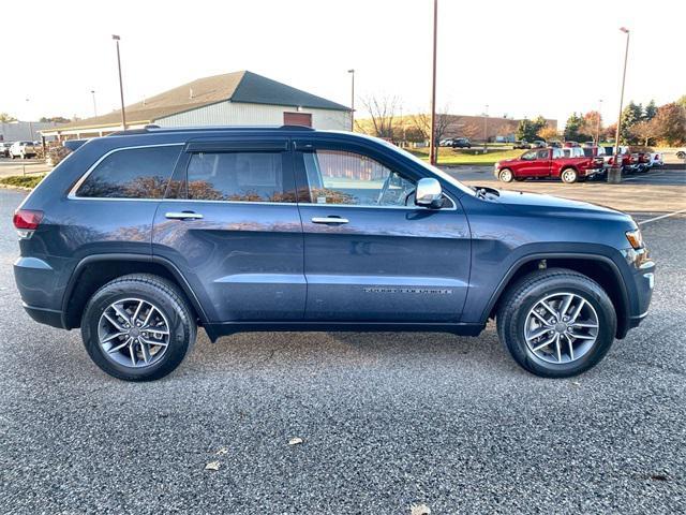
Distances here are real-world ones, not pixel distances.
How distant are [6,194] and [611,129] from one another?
3046 inches

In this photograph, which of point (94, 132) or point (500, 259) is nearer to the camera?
point (500, 259)

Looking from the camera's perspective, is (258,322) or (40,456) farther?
(258,322)

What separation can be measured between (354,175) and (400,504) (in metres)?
2.33

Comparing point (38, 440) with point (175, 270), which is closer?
point (38, 440)

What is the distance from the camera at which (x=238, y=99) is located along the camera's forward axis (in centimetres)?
3095

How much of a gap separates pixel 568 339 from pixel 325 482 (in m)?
2.19

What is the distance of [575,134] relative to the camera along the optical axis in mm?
74438

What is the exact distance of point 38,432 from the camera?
308cm

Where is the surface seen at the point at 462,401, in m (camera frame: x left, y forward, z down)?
(-0.82, 3.41, 0.99)

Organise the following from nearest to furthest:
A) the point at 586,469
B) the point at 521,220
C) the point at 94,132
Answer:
the point at 586,469
the point at 521,220
the point at 94,132

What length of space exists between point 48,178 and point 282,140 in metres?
1.77

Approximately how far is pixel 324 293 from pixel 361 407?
839 millimetres

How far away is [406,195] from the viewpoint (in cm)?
371

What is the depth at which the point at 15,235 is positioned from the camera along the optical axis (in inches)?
398

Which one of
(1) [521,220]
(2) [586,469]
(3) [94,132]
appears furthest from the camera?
(3) [94,132]

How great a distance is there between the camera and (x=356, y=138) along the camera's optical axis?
3797 millimetres

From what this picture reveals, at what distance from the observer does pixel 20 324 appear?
5008mm

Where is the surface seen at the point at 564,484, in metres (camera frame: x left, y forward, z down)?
(-1.14, 2.57, 1.17)

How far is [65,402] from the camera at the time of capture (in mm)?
3441

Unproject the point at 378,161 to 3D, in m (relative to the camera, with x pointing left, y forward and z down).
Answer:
(-0.27, 3.76, -0.72)

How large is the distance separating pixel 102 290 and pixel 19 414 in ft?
3.12

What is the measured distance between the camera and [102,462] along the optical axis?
9.07 ft
